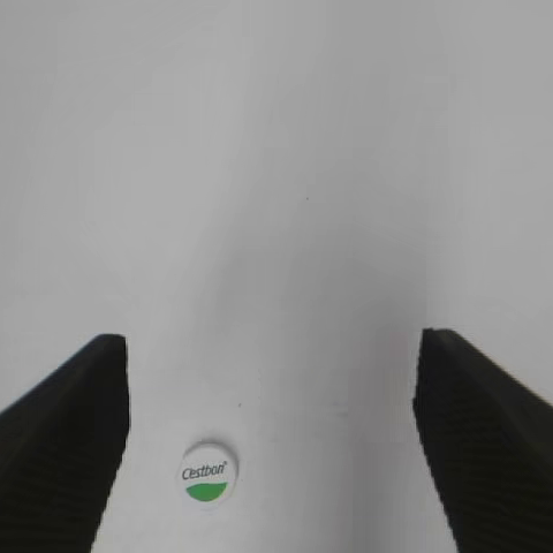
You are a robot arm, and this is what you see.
Looking at the picture, what's the actual width of the cap seen at (207, 470)? Answer: The cap seen at (207, 470): about 31 millimeters.
